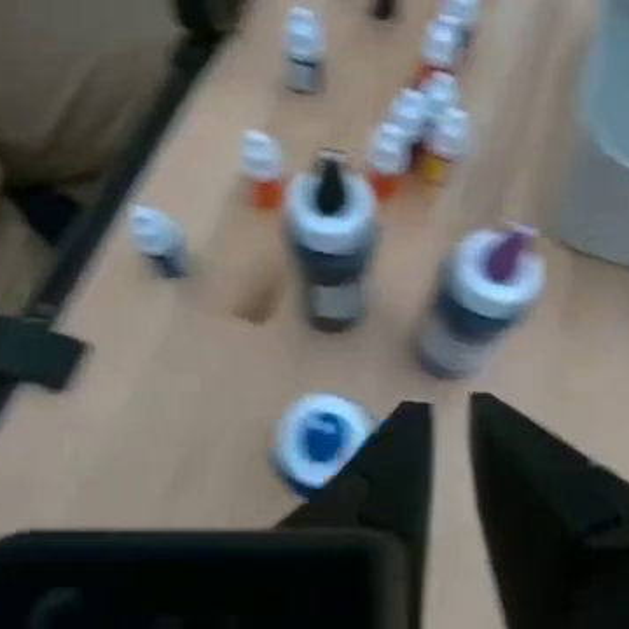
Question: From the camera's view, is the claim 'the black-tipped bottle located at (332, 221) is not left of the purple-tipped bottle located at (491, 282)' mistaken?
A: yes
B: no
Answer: A

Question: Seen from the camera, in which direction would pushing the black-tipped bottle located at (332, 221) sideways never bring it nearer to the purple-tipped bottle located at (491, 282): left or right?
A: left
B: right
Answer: A

